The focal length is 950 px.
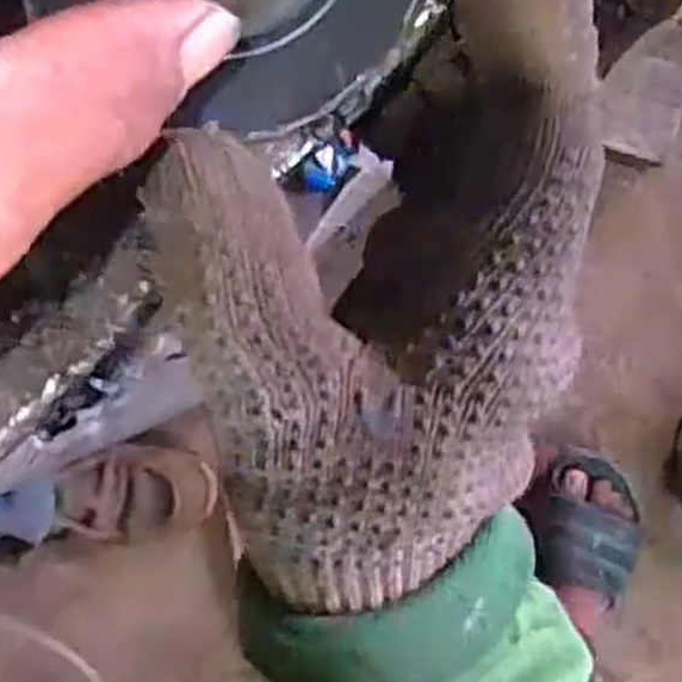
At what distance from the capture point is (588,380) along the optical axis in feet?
3.55

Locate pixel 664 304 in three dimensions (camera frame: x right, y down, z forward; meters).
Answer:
(0.364, -0.041, 1.058)

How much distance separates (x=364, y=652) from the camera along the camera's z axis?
22.5cm

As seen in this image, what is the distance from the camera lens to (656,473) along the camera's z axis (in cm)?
106.4

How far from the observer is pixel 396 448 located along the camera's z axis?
0.19 m

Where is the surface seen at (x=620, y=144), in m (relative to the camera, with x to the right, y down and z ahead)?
(0.268, -0.188, 0.898)

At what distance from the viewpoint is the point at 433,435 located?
193 millimetres

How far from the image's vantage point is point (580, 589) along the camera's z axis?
1.00 metres

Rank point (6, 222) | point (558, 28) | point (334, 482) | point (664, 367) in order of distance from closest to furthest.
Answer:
1. point (6, 222)
2. point (558, 28)
3. point (334, 482)
4. point (664, 367)

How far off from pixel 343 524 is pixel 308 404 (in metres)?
0.03

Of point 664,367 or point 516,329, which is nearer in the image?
point 516,329

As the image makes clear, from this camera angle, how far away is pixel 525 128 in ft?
0.58

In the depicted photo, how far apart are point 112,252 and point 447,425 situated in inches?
3.04

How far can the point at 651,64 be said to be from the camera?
0.91 m

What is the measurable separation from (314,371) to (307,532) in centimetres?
3.8

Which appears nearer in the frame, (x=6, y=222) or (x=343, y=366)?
(x=6, y=222)

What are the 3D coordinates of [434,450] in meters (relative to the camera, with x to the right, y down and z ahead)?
(0.019, 0.022, 0.194)

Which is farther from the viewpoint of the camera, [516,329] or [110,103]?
[516,329]

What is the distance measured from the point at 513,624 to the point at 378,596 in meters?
0.04

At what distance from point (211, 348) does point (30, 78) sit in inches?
2.36

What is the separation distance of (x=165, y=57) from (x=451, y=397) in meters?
0.08

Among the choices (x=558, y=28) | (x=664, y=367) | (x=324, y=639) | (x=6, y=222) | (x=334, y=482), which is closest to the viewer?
(x=6, y=222)

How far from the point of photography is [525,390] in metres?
0.19
